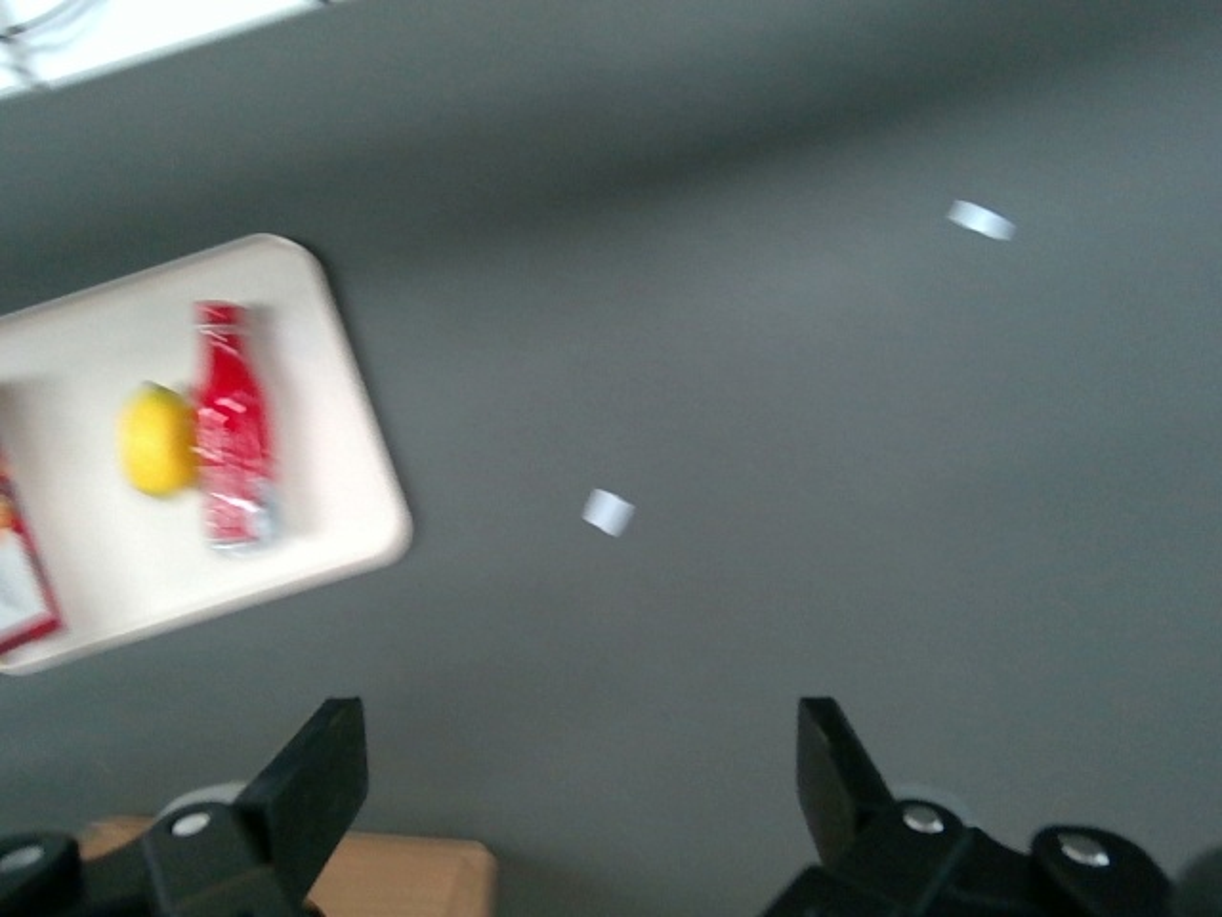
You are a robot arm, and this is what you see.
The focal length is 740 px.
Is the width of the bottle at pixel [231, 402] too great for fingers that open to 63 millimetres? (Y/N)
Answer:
N
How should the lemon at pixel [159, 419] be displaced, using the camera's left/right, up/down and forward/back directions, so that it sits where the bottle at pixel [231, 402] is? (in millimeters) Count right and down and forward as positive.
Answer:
[50, -13, 8]
